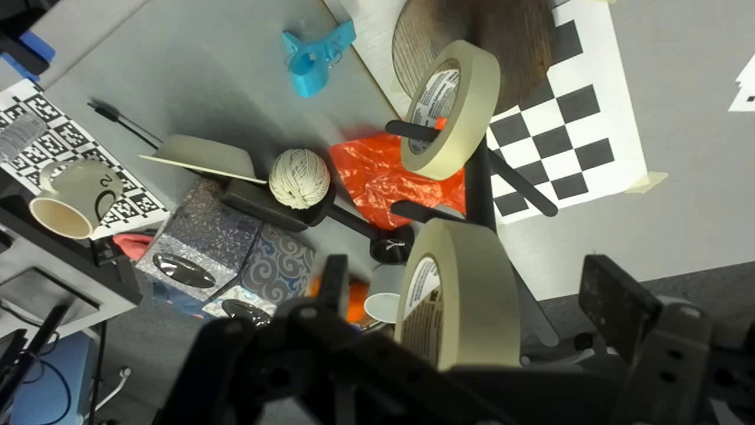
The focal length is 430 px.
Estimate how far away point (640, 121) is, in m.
0.51
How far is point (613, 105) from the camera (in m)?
0.50
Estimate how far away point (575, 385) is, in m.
0.09
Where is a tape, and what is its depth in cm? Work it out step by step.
Position in the image: (436, 158)
Edge pixels: (425, 177), (475, 47)
Size in pixels = √((475 - 425)² + (177 - 47)²) = 139 px
Real size ≈ 10.4 cm
Depth = focal length · real size / size in pixels = 430 · 10.4 / 139 = 32.2 cm
